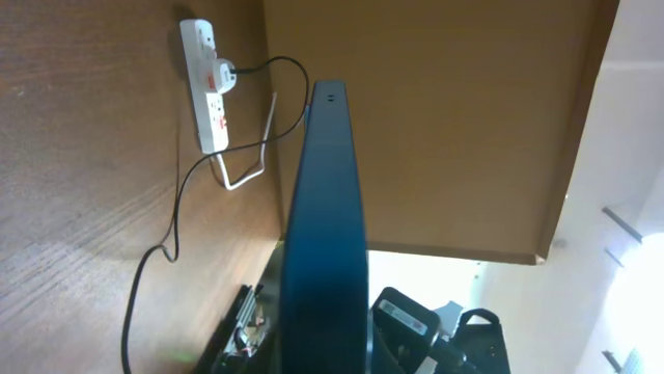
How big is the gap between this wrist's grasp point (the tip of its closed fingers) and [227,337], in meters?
0.67

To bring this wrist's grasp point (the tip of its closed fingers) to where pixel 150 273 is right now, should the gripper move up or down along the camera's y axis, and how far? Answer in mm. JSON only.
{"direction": "down", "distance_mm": 80}

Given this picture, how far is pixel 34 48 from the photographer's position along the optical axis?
0.29m

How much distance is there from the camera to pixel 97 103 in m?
0.35

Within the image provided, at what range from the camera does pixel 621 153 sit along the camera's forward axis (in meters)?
2.33

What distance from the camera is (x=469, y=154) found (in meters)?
0.88

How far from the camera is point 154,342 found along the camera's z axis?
45.3 centimetres

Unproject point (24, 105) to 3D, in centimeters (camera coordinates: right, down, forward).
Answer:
(-25.7, -6.9, 27.8)

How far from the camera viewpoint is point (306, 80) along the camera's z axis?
2.880ft

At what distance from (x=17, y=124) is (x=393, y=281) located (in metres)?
3.01

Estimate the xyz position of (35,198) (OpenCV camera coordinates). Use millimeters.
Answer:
(-258, 10, 290)

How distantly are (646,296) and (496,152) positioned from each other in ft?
8.91

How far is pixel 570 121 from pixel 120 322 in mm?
973

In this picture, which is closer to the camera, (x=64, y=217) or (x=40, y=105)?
(x=40, y=105)

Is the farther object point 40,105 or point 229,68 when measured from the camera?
point 229,68

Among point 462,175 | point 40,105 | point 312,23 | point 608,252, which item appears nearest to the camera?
point 40,105

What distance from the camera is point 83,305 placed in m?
0.34

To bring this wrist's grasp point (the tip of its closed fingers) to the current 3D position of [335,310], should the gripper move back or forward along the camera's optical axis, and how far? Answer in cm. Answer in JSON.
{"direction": "back", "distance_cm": 2.8}

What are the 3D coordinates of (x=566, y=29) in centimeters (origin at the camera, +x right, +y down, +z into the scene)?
(51.7, -34.9, 73.5)

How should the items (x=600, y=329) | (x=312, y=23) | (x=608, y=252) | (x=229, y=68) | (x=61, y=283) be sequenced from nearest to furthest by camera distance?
(x=61, y=283), (x=229, y=68), (x=312, y=23), (x=608, y=252), (x=600, y=329)

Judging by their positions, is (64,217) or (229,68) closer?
(64,217)

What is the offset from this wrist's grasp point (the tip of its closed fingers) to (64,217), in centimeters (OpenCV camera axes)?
(-25.4, -0.5, 22.2)

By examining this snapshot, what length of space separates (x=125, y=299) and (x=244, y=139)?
0.42 meters

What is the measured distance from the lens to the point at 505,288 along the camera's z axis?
2908mm

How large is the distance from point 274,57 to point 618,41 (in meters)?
2.35

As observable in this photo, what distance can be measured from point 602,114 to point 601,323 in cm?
183.7

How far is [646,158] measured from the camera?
231.2 cm
